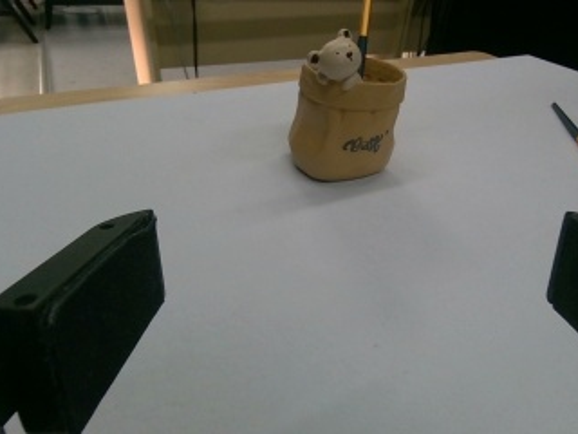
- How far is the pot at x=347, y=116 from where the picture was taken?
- 27.0 centimetres or so.
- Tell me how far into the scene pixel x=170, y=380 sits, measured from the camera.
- 17.2 centimetres or so.
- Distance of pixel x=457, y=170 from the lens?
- About 32.8 centimetres.
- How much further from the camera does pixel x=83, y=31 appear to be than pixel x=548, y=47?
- Close to 195.5 centimetres.
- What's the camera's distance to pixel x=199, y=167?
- That's 31.0 centimetres.
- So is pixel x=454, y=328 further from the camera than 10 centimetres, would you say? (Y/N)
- Y
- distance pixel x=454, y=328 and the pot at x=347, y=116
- ~15.3 centimetres
